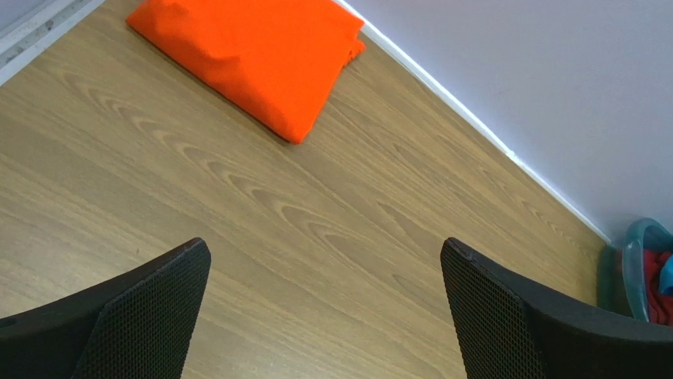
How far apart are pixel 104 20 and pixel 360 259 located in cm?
35.7

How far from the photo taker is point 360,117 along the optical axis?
539 millimetres

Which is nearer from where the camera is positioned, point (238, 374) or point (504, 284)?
point (504, 284)

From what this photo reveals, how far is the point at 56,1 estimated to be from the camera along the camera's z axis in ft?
1.285

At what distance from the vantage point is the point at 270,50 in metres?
0.441

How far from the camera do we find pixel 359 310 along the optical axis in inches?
17.30

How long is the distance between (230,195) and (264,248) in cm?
6.2

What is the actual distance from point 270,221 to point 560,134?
0.503 meters

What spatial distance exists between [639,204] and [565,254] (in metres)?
0.170

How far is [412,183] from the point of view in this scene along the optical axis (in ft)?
1.795

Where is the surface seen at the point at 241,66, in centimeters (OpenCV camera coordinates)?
(-9.5, -12.4, 41.7)

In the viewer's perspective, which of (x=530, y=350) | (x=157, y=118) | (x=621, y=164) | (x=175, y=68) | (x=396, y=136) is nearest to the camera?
(x=530, y=350)

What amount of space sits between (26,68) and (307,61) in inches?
10.33

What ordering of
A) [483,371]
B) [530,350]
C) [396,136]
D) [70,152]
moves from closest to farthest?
[530,350]
[483,371]
[70,152]
[396,136]

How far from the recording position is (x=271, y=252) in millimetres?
409

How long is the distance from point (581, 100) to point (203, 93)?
53.5 centimetres

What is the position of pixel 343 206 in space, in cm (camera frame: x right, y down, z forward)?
(0.8, 1.9, 47.5)

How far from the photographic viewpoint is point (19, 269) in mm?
302

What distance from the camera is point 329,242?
44.9cm

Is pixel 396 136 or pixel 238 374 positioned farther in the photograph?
pixel 396 136

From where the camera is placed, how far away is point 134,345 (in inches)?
3.78

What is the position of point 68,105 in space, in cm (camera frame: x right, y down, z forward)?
(-23.3, -7.3, 35.8)
